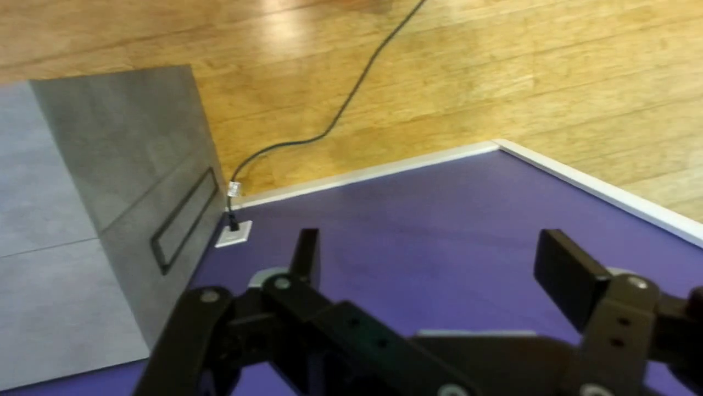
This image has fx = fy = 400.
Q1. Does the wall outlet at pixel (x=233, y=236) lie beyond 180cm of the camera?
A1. No.

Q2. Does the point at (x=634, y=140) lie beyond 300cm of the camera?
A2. No.

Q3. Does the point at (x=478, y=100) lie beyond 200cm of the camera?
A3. No.

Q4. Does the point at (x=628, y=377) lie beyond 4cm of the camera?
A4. Yes.

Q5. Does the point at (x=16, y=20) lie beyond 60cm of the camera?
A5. Yes.

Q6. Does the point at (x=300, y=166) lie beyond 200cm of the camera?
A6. No.

